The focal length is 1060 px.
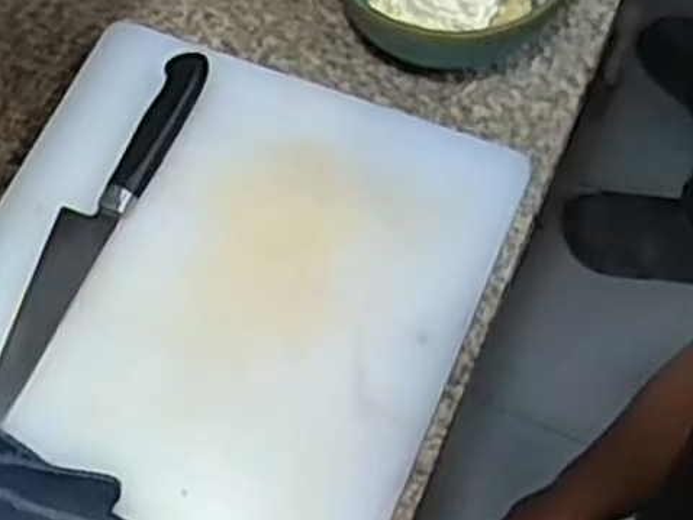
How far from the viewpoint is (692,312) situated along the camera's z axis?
1.693 metres

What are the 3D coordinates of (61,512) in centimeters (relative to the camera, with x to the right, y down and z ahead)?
(-15.5, 13.7, 55.8)

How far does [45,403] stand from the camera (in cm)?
59.6

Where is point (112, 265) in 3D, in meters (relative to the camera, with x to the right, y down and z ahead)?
(-0.143, 0.004, 0.638)

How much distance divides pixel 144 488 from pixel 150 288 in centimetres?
12.3

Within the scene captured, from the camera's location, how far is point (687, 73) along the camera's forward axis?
1690 mm

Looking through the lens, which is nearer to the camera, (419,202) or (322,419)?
(322,419)

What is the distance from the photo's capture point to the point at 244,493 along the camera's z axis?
0.579m

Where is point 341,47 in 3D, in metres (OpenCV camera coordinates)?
(-0.004, -0.148, 0.748)

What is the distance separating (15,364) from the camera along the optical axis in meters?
0.612

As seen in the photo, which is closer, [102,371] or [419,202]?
[102,371]

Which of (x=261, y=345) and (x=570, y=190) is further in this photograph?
(x=570, y=190)

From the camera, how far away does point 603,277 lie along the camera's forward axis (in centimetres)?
171.4

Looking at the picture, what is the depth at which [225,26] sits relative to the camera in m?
0.757

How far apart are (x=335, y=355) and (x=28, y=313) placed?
187mm

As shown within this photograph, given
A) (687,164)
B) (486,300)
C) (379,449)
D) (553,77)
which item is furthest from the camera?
(687,164)

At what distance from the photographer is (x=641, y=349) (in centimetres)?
168.8

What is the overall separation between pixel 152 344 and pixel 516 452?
1.114m

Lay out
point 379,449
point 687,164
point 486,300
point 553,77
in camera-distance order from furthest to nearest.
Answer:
1. point 687,164
2. point 553,77
3. point 486,300
4. point 379,449

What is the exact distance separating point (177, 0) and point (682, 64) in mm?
1129

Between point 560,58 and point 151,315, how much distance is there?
1.098ft

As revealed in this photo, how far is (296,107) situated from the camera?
2.293ft

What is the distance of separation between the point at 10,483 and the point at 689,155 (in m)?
1.337
